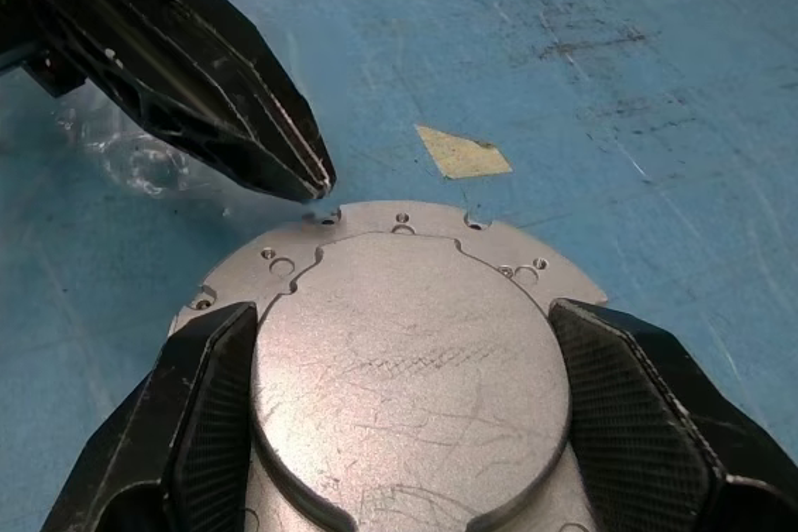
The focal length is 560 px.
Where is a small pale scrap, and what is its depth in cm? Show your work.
Pixel: (461, 157)
Edges: (429, 150), (511, 171)
Apparent size = sqrt((511 - 429)^2 + (171 - 150)^2) = 85 px
Actual size: about 2.9 cm
Distance = focal length * actual size / apparent size = 560 * 2.9 / 85 = 19.1 cm
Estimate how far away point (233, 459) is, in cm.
8.2
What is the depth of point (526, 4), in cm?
25.8
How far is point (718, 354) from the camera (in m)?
0.155
